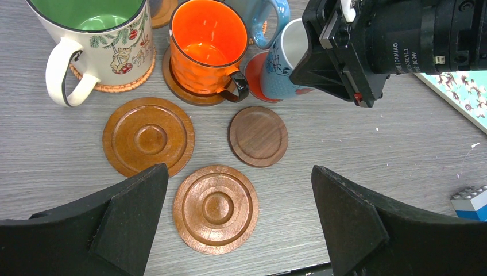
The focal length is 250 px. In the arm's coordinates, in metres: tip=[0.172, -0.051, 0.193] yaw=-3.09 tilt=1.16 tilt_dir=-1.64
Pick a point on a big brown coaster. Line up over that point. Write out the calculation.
Big brown coaster: pixel (215, 209)
Where the gripper would land: (203, 189)
Offset right in the picture: about 0.018 m
Offset up in the picture: about -0.026 m
Picture right, in the arm's axes = (cos(yaw), sin(yaw)) = (cos(-3.09), sin(-3.09)) = (-0.999, -0.052)
Picture up, in the arm's axes = (-sin(yaw), cos(yaw)) = (0.052, -0.999)
Move = offset right * picture right + offset up * picture up = 0.018 * (-0.999, -0.052) + (-0.026) * (0.052, -0.999) = (-0.019, 0.025) m
Target = tip + move = (0.172, -0.051) + (-0.019, 0.025) = (0.153, -0.026) m
Length of the move = sqrt((-0.019)^2 + 0.025^2) = 0.031 m
Lined up before moving (within 0.02 m)? 0.031 >= 0.02, so no
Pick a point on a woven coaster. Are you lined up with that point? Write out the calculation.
Woven coaster: pixel (100, 87)
Where the gripper would land: (203, 189)
Offset right in the picture: about -0.134 m
Offset up in the picture: about 0.122 m
Picture right, in the arm's axes = (cos(yaw), sin(yaw)) = (cos(-3.09), sin(-3.09)) = (-0.999, -0.052)
Picture up, in the arm's axes = (-sin(yaw), cos(yaw)) = (0.052, -0.999)
Move = offset right * picture right + offset up * picture up = -0.134 * (-0.999, -0.052) + 0.122 * (0.052, -0.999) = (0.140, -0.115) m
Target = tip + move = (0.172, -0.051) + (0.140, -0.115) = (0.312, -0.166) m
Length of the move = sqrt(0.140^2 + (-0.115)^2) = 0.181 m
Lined up (within 0.02 m)? 0.181 >= 0.02, so no
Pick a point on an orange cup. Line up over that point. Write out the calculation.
Orange cup: pixel (208, 42)
Where the gripper would land: (203, 189)
Offset right in the picture: about -0.003 m
Offset up in the picture: about 0.197 m
Picture right, in the arm's axes = (cos(yaw), sin(yaw)) = (cos(-3.09), sin(-3.09)) = (-0.999, -0.052)
Picture up, in the arm's axes = (-sin(yaw), cos(yaw)) = (0.052, -0.999)
Move = offset right * picture right + offset up * picture up = -0.003 * (-0.999, -0.052) + 0.197 * (0.052, -0.999) = (0.013, -0.197) m
Target = tip + move = (0.172, -0.051) + (0.013, -0.197) = (0.185, -0.248) m
Length of the move = sqrt(0.013^2 + (-0.197)^2) = 0.197 m
Lined up before moving (within 0.02 m)? 0.197 >= 0.02, so no
